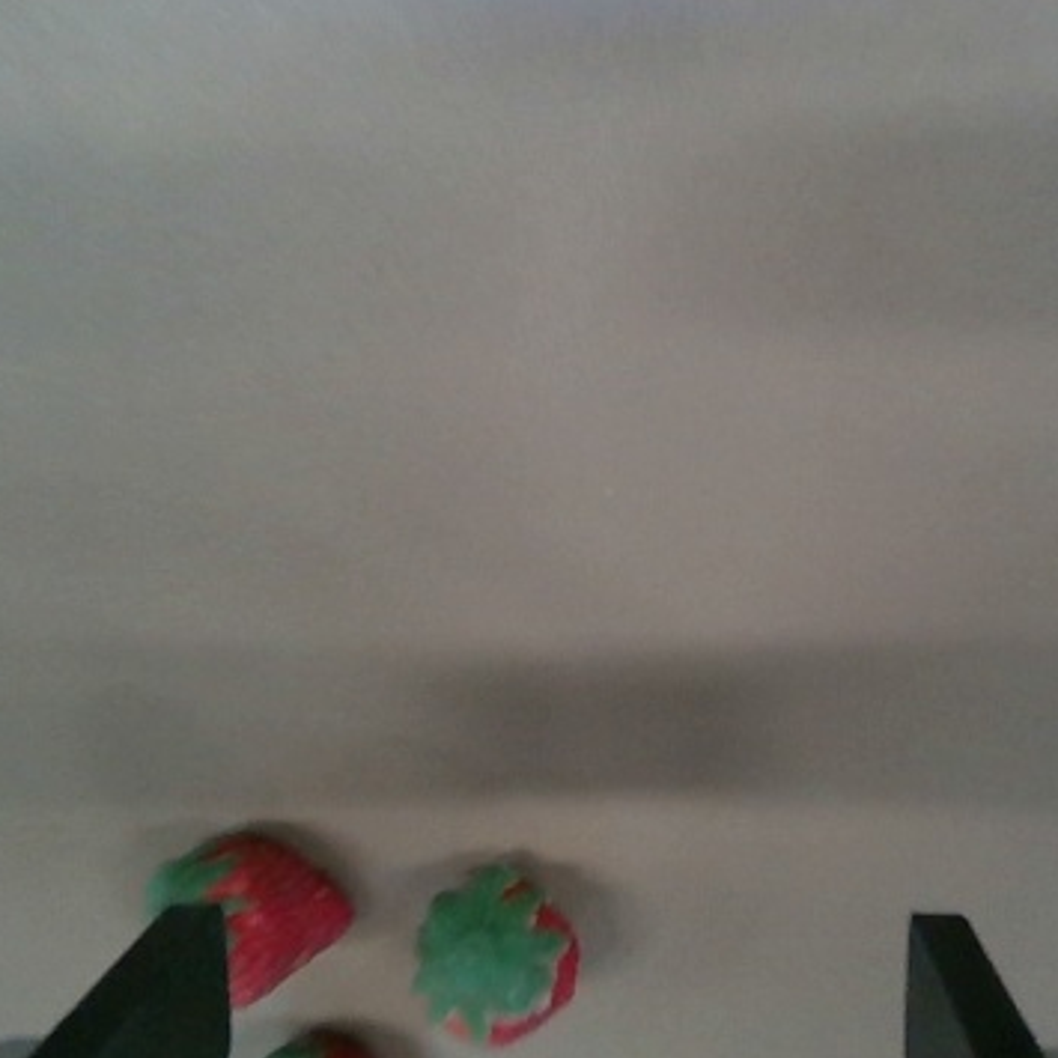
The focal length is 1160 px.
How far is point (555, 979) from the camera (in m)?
0.217
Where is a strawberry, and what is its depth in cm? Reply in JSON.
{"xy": [284, 910], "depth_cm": 21.7}
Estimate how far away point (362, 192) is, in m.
0.182
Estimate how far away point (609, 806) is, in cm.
22.3
